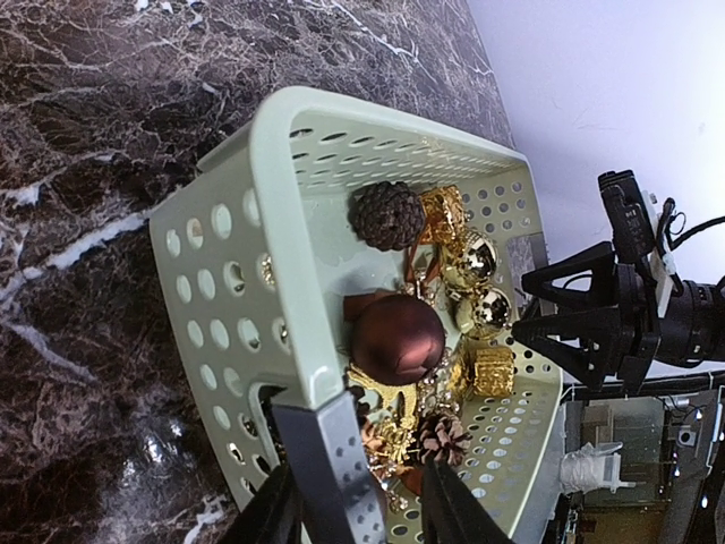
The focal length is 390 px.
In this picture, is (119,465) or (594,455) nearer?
(119,465)

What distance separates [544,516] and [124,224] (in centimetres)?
84.0

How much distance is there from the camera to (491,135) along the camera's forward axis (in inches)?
20.77

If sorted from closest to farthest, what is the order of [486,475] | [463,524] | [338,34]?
[463,524] < [486,475] < [338,34]

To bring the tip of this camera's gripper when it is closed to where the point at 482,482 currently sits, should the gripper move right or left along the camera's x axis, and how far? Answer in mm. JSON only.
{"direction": "right", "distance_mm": 79}

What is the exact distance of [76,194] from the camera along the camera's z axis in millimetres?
107

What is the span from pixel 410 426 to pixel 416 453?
0.070 feet

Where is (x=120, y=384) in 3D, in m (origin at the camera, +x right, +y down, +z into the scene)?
(-0.079, 0.038, 0.113)

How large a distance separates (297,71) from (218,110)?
0.227 ft

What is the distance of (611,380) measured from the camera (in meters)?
0.705

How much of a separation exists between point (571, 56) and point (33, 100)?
84.1cm

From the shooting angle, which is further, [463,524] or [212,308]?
[212,308]

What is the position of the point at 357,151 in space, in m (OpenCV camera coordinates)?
(0.002, -0.041, 0.126)

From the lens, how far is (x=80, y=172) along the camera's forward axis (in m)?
0.108

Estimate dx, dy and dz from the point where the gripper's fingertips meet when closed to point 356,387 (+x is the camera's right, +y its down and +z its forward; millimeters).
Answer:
(-1, 5, 105)

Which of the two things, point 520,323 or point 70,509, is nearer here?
point 70,509

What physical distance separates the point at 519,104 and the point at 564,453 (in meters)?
0.810

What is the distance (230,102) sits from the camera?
6.50 inches

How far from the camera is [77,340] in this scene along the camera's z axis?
0.103m

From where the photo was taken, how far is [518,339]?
259 millimetres

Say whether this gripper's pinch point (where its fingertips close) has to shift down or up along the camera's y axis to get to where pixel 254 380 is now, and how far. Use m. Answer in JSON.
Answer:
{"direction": "up", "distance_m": 0.027}

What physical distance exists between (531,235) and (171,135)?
0.902 ft

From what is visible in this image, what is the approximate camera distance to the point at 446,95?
1.309 feet

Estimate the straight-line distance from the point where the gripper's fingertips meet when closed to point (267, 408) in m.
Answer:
0.031

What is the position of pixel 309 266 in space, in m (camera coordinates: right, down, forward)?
(-0.008, -0.001, 0.072)

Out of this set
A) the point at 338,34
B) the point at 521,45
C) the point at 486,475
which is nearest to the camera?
the point at 486,475

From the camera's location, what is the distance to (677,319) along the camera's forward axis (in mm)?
196
